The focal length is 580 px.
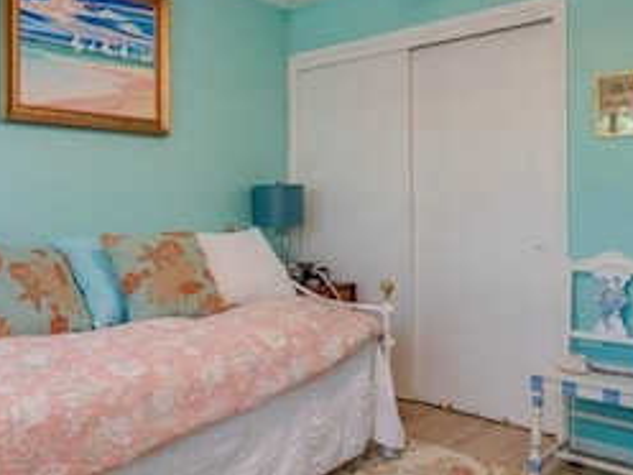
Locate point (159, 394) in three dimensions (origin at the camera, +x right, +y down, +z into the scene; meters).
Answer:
(-0.50, 0.47, 1.74)

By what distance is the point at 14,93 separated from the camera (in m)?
2.36

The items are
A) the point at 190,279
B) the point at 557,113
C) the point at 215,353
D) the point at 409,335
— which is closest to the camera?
the point at 215,353

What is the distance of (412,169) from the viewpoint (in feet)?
11.8

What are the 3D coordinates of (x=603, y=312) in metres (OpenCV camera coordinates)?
(1.28, 0.33, 3.02)

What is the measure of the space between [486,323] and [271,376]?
1662mm

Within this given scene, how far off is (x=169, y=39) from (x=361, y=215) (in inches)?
62.7

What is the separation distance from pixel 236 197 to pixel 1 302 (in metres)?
1.79

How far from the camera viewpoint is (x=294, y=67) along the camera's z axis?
391cm

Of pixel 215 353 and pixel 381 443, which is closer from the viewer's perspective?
pixel 215 353

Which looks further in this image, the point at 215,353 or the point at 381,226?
the point at 381,226

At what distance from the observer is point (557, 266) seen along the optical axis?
124 inches

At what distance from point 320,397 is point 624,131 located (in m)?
1.85

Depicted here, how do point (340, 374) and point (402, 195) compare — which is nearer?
point (340, 374)

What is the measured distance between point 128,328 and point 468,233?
6.69ft

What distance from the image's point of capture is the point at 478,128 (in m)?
3.37

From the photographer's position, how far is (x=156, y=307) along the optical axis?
2.41m

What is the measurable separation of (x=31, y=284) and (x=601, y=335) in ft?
8.35

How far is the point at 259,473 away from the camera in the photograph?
86.5 inches

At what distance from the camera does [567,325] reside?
10.1ft

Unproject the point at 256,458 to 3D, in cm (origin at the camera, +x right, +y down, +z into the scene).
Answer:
(-25, 80, 218)

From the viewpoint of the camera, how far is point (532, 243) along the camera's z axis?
3.26 metres

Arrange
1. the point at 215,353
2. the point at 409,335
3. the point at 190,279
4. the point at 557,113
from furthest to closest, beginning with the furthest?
the point at 409,335 → the point at 557,113 → the point at 190,279 → the point at 215,353
